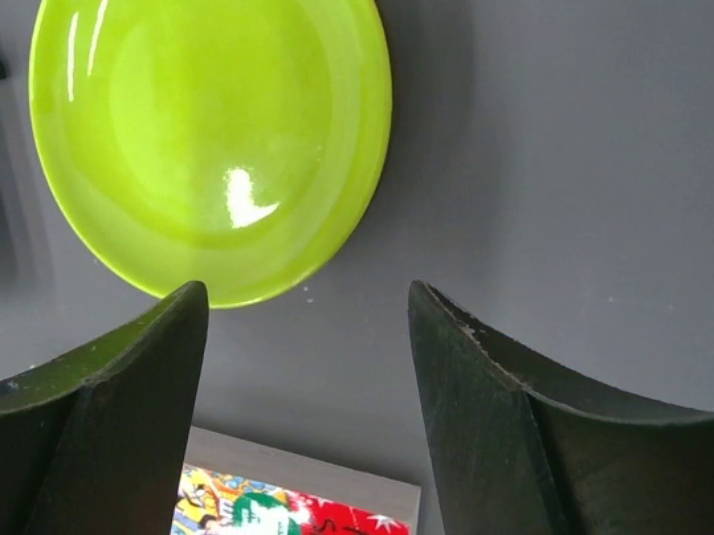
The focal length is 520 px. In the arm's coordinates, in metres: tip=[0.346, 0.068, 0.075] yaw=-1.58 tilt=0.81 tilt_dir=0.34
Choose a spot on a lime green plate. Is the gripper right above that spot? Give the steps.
Lime green plate: pixel (209, 78)
Going straight down, the gripper lands at: (360, 256)
Gap right in the picture ≈ -0.057 m
Gap up in the picture ≈ 0.067 m
Picture right, in the arm's axes = (cos(yaw), sin(yaw)) = (cos(-1.58), sin(-1.58)) = (-0.009, -1.000)
Picture up, in the arm's axes = (-sin(yaw), cos(yaw)) = (1.000, -0.009)
Move = gap right × picture right + gap up × picture up = -0.057 × (-0.009, -1.000) + 0.067 × (1.000, -0.009) = (0.068, 0.056) m
New position = tip + move = (0.346, 0.068) + (0.068, 0.056) = (0.414, 0.124) m
Length of the move = √(0.068² + 0.056²) = 0.088 m
Lined up (within 0.02 m)? 0.088 ≥ 0.02, so no
